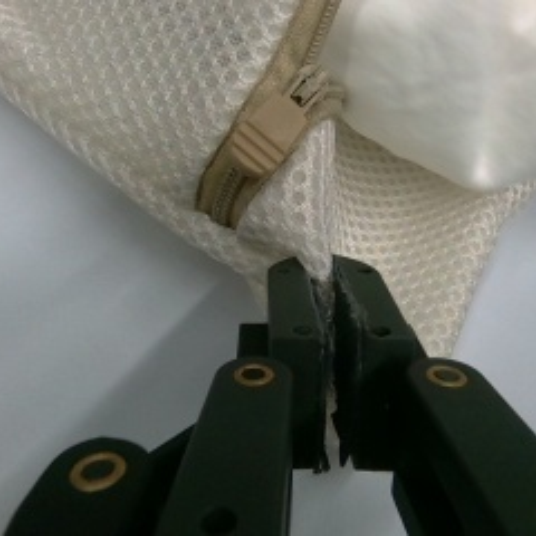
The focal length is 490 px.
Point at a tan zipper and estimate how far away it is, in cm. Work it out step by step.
Position in the image: (295, 99)
Opposite edges: (250, 96), (308, 129)
Size in the image = sqrt((308 - 250)**2 + (129 - 96)**2) = 67 px
Physical size ~ 1.2 cm
Depth = focal length * physical size / size in the image = 490 * 1.2 / 67 = 8.8 cm
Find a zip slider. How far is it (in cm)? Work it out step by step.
Position in the image: (269, 135)
Opposite edges: (239, 168), (322, 71)
Size in the image = sqrt((322 - 239)**2 + (168 - 71)**2) = 128 px
Physical size ~ 2.4 cm
Depth = focal length * physical size / size in the image = 490 * 2.4 / 128 = 9.2 cm
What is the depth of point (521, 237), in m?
0.15
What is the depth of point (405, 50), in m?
0.10
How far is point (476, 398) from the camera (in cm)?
6.4
